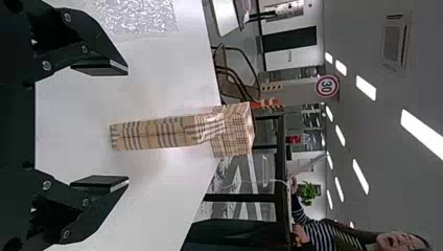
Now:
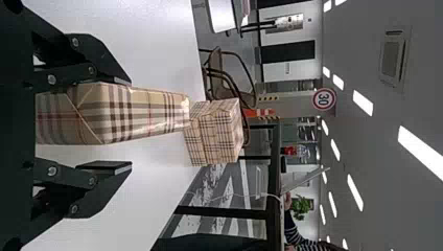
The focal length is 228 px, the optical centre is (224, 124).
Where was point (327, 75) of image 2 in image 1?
[330, 61]
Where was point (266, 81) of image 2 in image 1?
[269, 69]
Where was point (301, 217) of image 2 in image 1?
[309, 202]
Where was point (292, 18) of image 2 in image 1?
[292, 4]
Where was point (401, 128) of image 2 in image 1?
[404, 111]
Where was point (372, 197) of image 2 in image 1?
[377, 180]
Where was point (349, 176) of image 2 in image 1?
[354, 161]
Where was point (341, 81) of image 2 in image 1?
[343, 66]
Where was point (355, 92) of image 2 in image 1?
[358, 77]
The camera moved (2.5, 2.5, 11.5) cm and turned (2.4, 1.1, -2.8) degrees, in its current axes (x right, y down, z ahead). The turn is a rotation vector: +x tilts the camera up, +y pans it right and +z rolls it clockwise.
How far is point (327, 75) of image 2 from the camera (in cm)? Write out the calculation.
In image 1: (330, 61)
Lens distortion: small
Corrected for the turn = (330, 61) rotated by (-2.4, -1.1, 2.8) degrees = (326, 77)
Disparity in y = 77 − 75 = 2 px, too small to triangulate
Estimated depth ≈ 726.7 cm
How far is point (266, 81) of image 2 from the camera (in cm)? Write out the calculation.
In image 1: (269, 69)
Lens distortion: small
Corrected for the turn = (269, 69) rotated by (-2.4, -1.1, 2.8) degrees = (266, 81)
Disparity in x = 266 − 266 = 0 px, too small to triangulate
Estimated depth ≈ 802.2 cm
